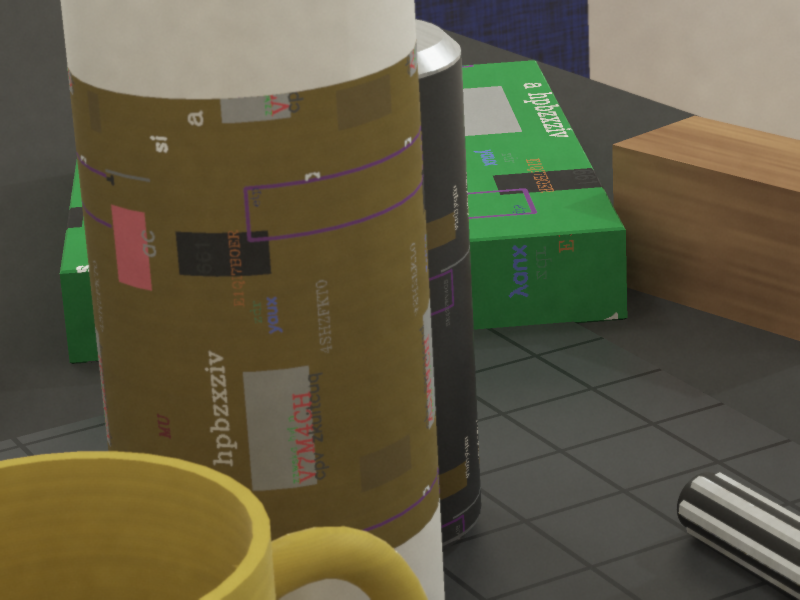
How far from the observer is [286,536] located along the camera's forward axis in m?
0.431

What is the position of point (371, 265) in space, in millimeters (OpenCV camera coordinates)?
(-6, -7, 498)

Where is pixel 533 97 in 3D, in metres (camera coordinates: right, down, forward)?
(0.051, -0.077, 0.885)

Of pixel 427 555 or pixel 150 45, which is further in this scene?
pixel 427 555

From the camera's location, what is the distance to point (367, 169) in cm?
49.1

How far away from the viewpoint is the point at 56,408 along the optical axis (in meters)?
0.712

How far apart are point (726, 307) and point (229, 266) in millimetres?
298

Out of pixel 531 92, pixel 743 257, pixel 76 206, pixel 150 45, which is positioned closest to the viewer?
pixel 150 45

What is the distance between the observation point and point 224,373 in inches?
19.55

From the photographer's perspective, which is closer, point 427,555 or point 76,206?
point 427,555

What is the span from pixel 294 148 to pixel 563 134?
14.53 inches

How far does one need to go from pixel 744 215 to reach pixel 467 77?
20.9 centimetres

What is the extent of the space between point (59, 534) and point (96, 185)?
3.46 inches

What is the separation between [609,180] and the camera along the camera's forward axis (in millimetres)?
888

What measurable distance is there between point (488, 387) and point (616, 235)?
73 mm

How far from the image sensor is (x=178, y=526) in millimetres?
438

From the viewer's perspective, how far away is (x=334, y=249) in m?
0.491

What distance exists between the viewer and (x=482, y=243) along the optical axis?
0.741m

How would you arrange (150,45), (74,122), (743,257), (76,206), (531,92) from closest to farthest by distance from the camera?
1. (150,45)
2. (74,122)
3. (743,257)
4. (76,206)
5. (531,92)

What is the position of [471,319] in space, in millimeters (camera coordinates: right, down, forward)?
(18, 5, 597)

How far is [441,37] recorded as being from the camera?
1.878 ft
